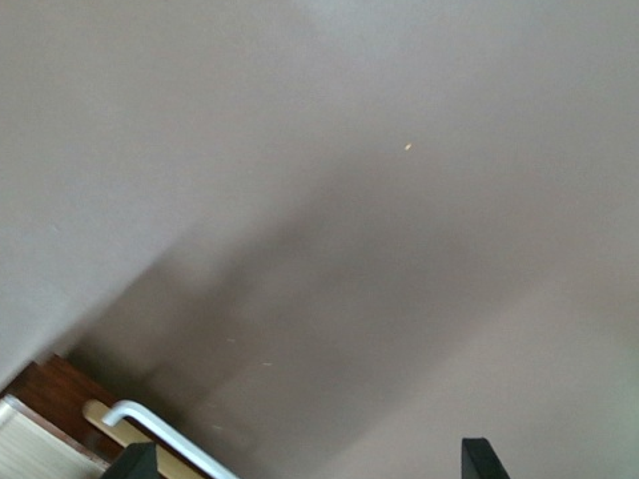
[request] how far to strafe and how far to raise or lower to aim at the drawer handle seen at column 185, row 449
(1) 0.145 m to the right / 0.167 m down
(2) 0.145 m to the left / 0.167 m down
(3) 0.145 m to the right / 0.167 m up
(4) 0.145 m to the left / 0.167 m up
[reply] 2
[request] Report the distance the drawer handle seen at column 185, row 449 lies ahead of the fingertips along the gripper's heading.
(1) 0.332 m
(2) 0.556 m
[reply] 1
